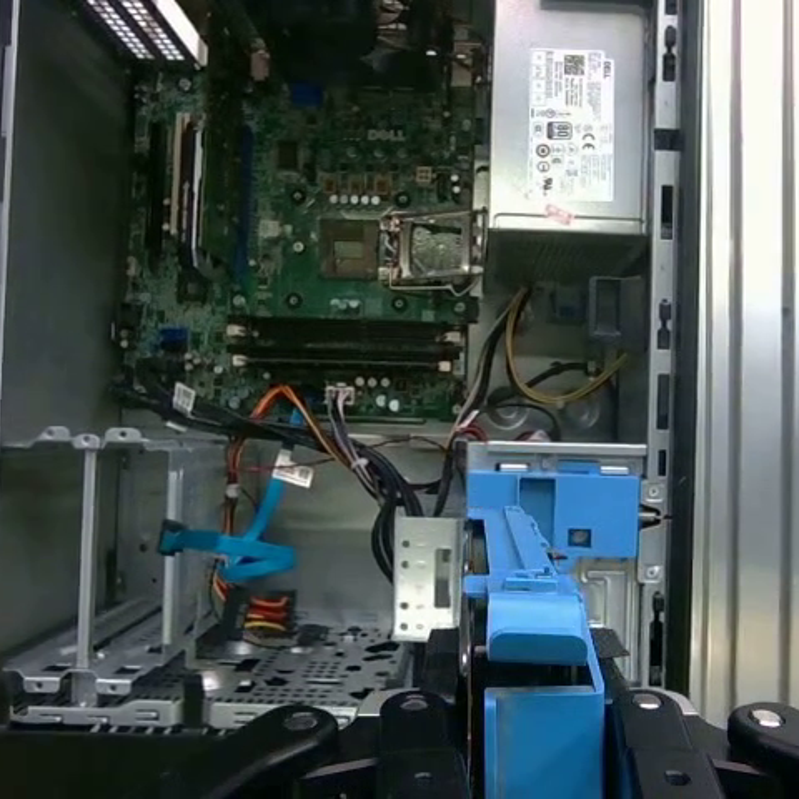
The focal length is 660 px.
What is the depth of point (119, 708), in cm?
30.9
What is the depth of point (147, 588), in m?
0.470
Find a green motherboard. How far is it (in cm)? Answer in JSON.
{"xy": [270, 182], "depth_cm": 46.8}
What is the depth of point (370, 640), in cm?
43.9
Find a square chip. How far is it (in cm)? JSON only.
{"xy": [348, 240], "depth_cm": 46.5}
